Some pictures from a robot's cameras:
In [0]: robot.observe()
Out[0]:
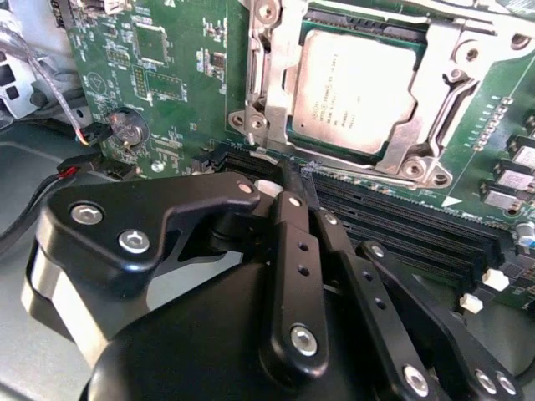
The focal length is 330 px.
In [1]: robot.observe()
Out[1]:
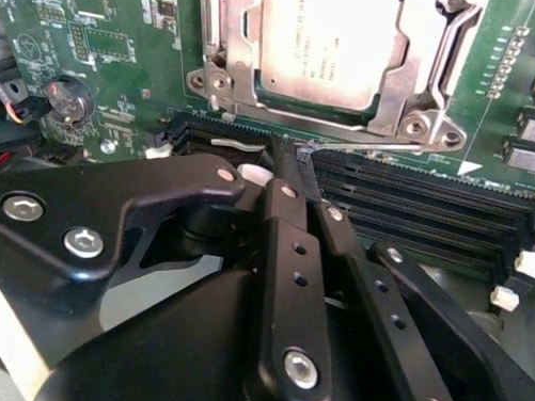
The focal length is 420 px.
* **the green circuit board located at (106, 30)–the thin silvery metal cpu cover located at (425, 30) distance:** 11.8 centimetres.
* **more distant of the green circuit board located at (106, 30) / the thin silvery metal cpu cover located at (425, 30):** The green circuit board.
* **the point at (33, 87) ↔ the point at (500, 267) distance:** 21.7 centimetres.
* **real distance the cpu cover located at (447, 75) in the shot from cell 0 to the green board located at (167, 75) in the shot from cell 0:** 12.0 centimetres.
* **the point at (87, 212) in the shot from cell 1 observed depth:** 7.8 centimetres.
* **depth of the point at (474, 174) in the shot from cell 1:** 14.8 centimetres.
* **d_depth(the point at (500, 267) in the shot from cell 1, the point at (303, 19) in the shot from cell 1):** 3.3 centimetres.
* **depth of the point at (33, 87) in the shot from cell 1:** 19.7 centimetres.
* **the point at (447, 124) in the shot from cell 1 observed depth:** 13.7 centimetres.
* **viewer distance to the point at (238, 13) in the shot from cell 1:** 13.1 centimetres.
